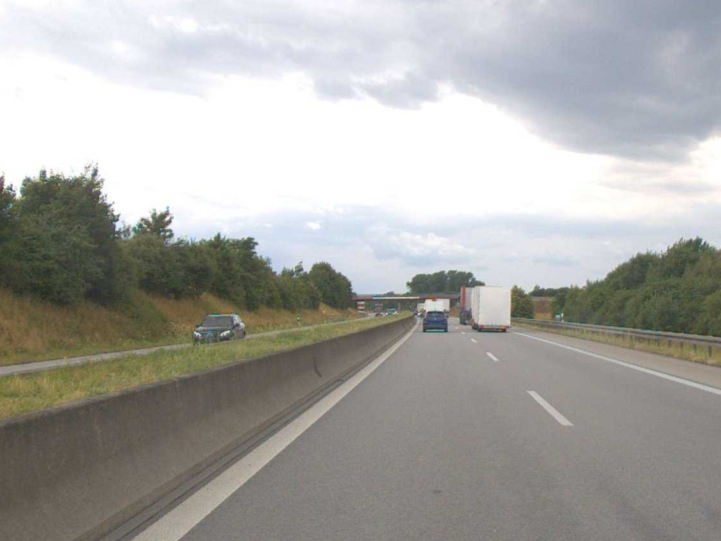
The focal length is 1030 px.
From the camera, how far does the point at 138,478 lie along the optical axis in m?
8.06

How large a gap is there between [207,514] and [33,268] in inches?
2121

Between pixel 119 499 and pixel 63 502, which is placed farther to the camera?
pixel 119 499

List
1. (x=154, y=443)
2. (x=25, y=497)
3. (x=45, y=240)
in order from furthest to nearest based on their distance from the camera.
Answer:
(x=45, y=240), (x=154, y=443), (x=25, y=497)

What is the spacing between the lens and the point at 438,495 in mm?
8451

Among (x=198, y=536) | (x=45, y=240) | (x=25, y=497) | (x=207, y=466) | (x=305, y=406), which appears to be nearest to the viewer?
(x=25, y=497)

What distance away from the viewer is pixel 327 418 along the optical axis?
14.5 m

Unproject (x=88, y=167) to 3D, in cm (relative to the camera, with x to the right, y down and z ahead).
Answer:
(-1727, -625, 6850)

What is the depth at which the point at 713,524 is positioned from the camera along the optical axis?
7093 mm

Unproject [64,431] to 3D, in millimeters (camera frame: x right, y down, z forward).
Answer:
(-1922, 1004, 6975)

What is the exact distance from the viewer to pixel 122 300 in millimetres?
70925

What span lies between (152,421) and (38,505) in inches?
101

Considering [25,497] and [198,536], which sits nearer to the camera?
[25,497]

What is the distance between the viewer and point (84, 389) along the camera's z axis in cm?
871

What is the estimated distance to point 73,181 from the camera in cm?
6715

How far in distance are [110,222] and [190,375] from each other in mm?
56804

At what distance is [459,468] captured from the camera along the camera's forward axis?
32.1 ft

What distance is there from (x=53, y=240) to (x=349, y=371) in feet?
139

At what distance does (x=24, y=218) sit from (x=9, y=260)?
4.00 m

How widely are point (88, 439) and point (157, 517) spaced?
2.42 feet

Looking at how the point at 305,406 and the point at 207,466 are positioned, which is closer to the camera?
the point at 207,466

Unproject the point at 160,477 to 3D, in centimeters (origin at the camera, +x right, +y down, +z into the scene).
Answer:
(-159, 158, 847)

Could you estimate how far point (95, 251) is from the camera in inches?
2596
